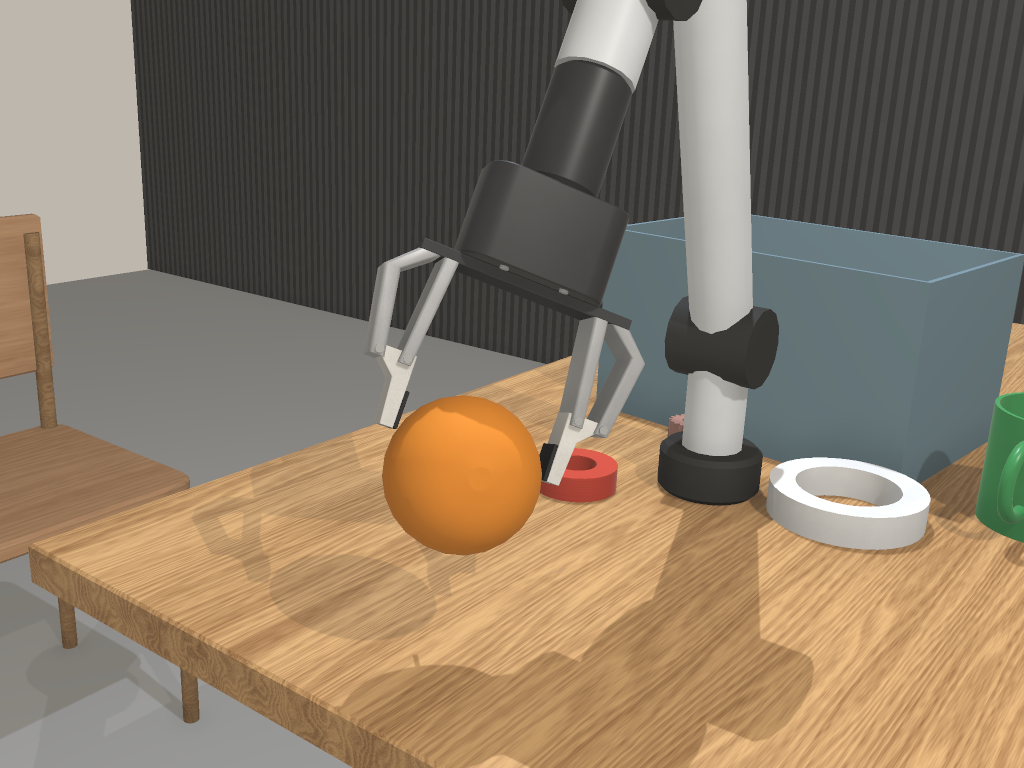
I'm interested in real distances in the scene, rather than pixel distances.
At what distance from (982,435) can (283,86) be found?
4230 mm

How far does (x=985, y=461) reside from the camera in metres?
0.786

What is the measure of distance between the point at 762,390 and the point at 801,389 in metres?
0.036

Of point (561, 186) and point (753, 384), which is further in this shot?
point (753, 384)

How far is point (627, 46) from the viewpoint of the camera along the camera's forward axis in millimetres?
561

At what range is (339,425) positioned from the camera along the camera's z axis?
3383mm

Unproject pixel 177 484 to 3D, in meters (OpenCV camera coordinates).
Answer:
(-0.547, 0.164, 1.734)

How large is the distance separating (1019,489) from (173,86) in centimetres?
505.3

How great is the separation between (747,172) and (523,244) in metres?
0.242

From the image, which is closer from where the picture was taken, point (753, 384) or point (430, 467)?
point (430, 467)

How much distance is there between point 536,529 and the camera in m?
0.744

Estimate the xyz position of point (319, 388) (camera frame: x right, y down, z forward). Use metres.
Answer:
(-0.679, 0.016, 3.741)

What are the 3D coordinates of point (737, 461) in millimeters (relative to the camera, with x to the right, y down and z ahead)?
(168, 58, 789)

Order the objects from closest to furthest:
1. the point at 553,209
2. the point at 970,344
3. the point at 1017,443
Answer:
the point at 553,209 < the point at 1017,443 < the point at 970,344

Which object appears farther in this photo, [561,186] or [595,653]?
[595,653]

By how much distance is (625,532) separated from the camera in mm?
745

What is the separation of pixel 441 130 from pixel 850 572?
3.722 metres

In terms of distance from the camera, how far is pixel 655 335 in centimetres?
95.3

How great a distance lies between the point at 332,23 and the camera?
4.432m

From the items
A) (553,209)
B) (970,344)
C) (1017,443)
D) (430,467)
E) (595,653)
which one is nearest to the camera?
(430,467)

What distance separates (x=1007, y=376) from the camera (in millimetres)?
1168

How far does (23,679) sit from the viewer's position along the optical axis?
6.505ft

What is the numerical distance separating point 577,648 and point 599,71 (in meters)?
0.315
